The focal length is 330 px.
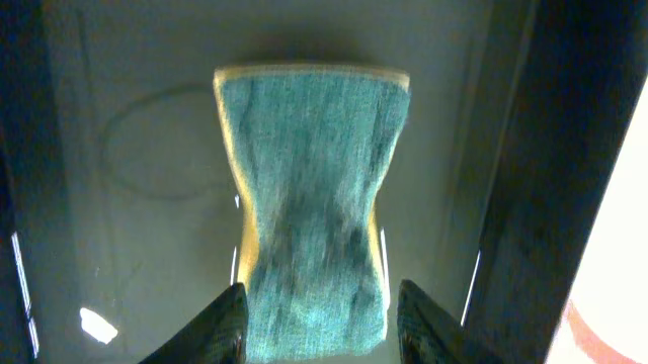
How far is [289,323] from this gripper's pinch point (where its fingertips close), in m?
0.02

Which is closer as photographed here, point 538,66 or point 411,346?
point 411,346

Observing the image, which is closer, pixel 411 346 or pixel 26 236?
pixel 411 346

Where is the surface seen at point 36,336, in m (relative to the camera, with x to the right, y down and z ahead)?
(-0.110, 0.059, 0.124)

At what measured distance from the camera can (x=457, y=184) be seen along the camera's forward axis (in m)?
0.12

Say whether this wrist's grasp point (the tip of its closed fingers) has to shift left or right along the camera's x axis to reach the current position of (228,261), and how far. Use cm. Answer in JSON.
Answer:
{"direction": "left", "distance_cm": 3.6}

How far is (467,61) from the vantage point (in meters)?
0.11

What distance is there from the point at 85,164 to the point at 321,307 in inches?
3.63

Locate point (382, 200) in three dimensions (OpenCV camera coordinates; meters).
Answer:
(0.021, 0.007, 0.124)

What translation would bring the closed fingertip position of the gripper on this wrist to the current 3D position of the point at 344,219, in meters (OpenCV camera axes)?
(0.007, -0.023, 0.002)

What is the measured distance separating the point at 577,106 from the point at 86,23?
0.15 metres

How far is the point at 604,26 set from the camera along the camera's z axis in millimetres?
90

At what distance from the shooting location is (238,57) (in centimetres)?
10.5

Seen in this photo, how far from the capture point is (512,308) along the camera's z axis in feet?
0.40

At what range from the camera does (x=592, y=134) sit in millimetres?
94

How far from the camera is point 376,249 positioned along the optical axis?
10.7cm

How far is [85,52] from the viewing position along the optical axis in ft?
0.33

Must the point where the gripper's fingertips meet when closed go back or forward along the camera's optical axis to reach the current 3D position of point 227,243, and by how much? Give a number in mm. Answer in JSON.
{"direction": "forward", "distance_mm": 28}

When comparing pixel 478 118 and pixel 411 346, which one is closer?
pixel 411 346

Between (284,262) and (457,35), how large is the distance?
0.09 meters

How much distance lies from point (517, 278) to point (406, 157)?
0.06 meters

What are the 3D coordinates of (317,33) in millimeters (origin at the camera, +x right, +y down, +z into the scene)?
(-3, -48, 105)

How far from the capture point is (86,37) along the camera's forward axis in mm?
99

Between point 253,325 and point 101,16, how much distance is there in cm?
10.5

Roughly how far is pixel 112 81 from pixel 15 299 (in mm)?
86
